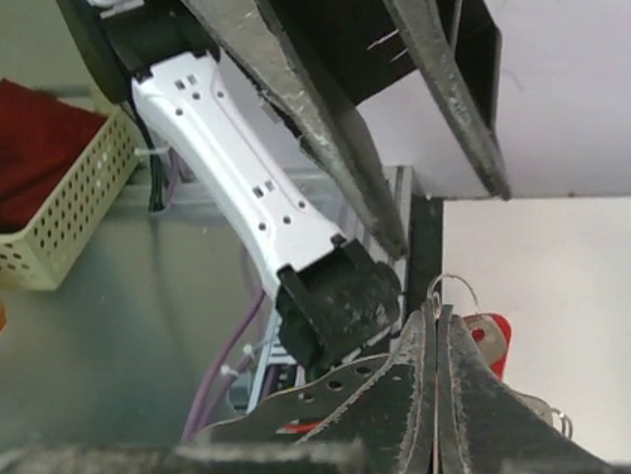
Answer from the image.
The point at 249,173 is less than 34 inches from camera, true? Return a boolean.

true

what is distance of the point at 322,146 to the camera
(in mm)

around 160 millimetres

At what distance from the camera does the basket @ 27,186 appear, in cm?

around 80.5 centimetres

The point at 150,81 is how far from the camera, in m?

around 0.508 metres

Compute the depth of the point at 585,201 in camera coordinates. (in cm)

around 69.3 centimetres

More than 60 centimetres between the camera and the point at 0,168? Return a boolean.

true

